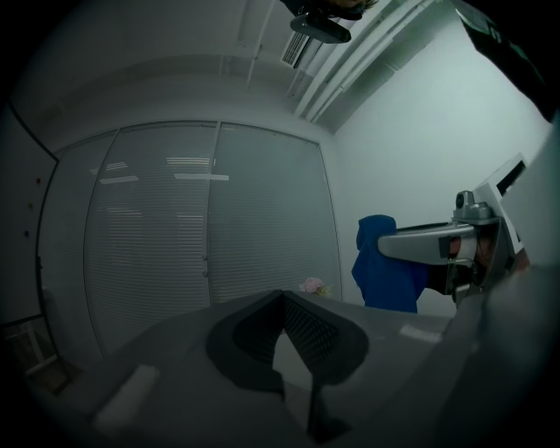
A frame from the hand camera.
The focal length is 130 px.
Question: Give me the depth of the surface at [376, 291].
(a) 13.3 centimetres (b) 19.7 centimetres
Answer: (a)

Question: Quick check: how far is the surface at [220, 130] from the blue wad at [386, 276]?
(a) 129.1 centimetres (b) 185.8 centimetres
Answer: (a)

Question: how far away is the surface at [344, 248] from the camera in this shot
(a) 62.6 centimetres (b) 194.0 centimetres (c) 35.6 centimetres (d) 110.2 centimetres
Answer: (d)

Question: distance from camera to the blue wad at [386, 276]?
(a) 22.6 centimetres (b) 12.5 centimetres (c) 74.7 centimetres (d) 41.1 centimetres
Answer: (b)

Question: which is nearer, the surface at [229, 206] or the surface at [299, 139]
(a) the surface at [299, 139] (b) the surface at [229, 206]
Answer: (b)

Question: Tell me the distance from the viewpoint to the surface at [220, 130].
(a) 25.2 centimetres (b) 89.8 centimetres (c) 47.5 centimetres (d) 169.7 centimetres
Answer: (b)

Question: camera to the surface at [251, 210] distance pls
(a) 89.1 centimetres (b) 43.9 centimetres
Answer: (a)

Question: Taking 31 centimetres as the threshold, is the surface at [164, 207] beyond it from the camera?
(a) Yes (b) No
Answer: (a)

